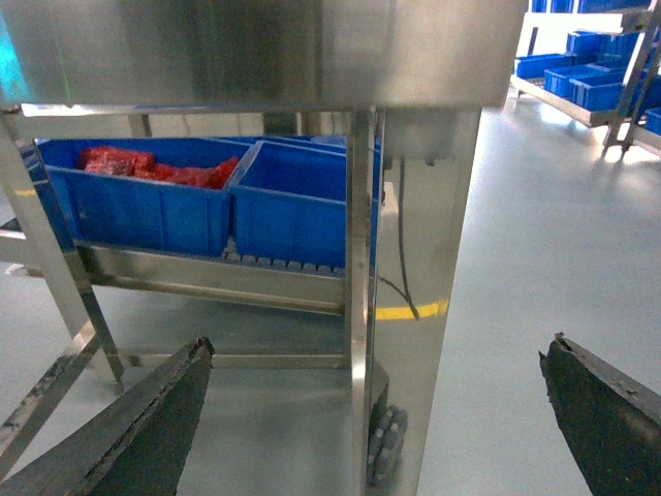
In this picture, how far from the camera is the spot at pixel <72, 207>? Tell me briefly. Roughly 90.4 cm from the viewpoint.
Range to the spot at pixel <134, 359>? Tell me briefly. Approximately 101.2 cm.
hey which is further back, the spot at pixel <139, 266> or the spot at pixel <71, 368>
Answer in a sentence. The spot at pixel <139, 266> is further.
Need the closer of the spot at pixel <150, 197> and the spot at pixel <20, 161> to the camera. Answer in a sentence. I'd say the spot at pixel <20, 161>.
